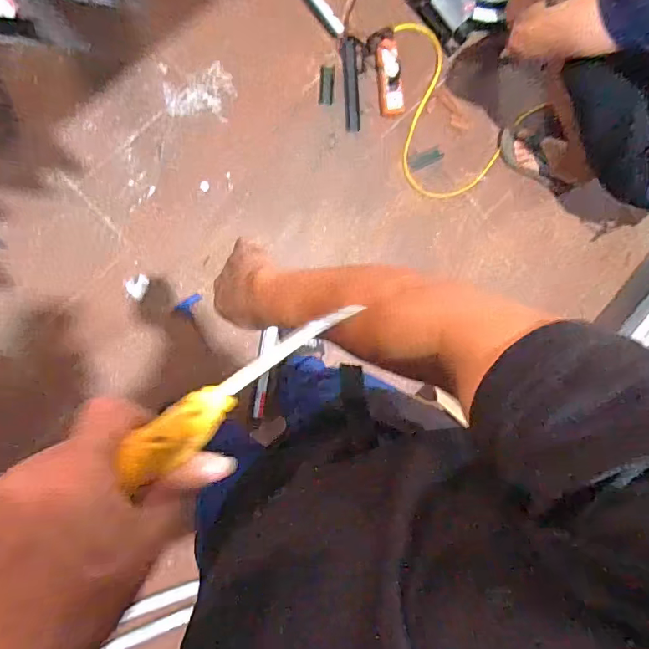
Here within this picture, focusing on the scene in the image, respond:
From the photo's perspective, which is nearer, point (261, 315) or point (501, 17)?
point (261, 315)

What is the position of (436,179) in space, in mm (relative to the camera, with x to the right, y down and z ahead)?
(321, -418, 1358)

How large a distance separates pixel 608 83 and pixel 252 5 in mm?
898

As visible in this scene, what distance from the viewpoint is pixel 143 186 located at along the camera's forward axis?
3.935 ft

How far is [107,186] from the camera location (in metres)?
1.177

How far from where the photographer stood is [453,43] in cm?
131.2

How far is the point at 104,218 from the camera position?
3.920 ft

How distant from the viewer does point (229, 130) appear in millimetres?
1239

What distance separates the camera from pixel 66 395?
1275mm

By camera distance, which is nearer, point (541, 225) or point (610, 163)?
point (610, 163)

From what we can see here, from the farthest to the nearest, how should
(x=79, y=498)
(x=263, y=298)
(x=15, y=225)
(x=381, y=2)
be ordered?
(x=381, y=2), (x=15, y=225), (x=263, y=298), (x=79, y=498)

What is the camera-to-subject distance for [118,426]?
0.232 meters

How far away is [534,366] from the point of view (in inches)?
8.81

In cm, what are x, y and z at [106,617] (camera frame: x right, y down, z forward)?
(-10.1, 13.6, 21.9)

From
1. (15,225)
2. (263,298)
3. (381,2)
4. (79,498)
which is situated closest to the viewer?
(79,498)

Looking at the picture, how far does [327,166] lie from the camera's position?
1287 mm

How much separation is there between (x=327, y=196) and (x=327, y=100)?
0.257 m

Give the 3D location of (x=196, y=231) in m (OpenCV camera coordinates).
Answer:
(-0.336, -0.246, 1.242)

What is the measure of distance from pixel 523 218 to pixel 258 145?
32.00 inches

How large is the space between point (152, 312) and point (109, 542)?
1.095 meters

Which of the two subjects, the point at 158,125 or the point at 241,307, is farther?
the point at 158,125

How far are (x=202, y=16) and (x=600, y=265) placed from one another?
52.81 inches

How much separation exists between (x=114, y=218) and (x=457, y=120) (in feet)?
3.193
